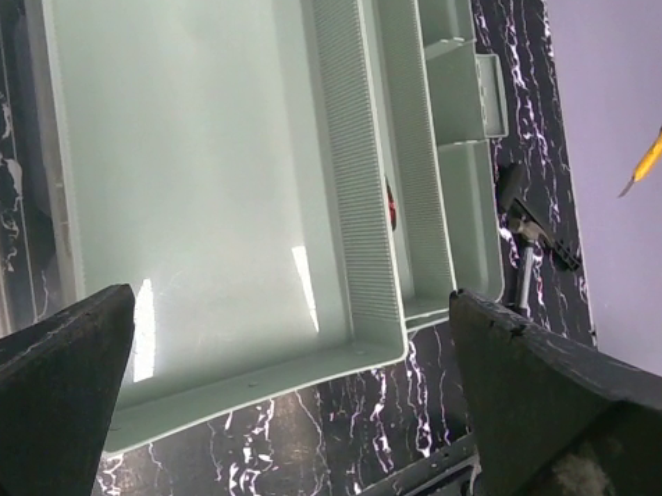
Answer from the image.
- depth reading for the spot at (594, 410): 80mm
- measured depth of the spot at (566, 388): 88mm
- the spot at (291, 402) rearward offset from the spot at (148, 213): 275mm
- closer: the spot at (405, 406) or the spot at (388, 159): The spot at (388, 159)
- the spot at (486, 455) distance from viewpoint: 125mm
